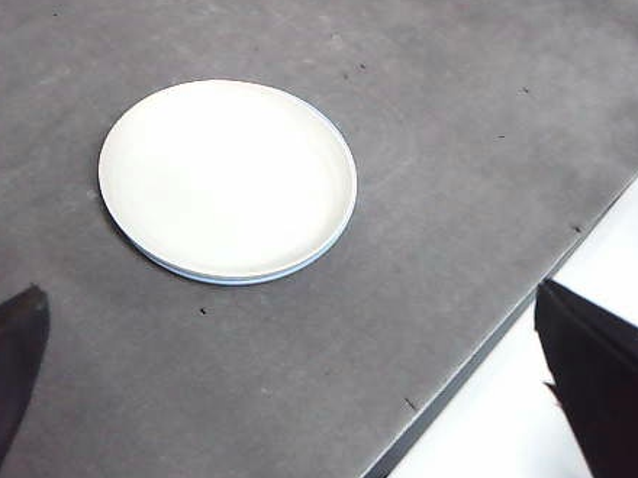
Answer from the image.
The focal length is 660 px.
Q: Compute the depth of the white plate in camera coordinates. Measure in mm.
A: It's roughly 552 mm from the lens.
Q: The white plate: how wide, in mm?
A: 208 mm or so.
